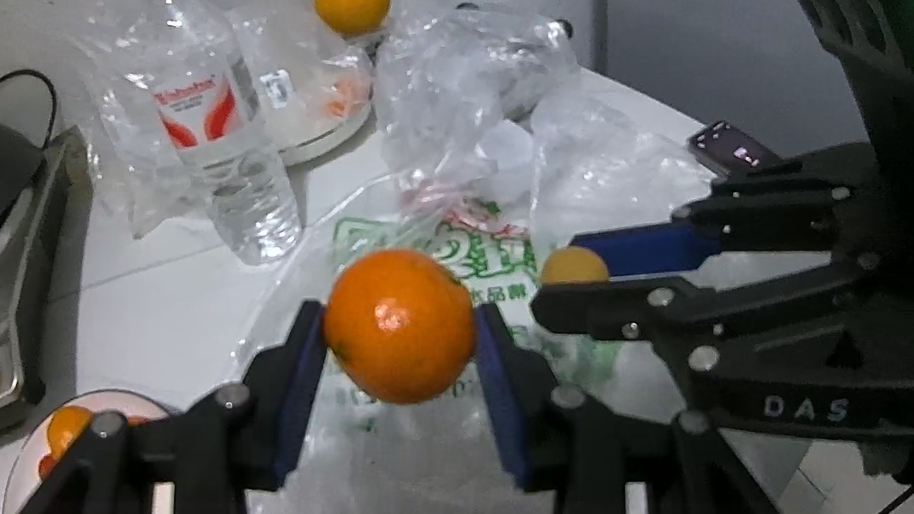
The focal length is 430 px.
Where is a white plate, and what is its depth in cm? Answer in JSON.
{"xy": [138, 402], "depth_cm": 19.8}
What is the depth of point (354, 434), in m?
0.202
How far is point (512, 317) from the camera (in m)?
0.246
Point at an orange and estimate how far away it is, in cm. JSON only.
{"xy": [397, 316], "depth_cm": 10.2}
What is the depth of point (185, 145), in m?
0.251
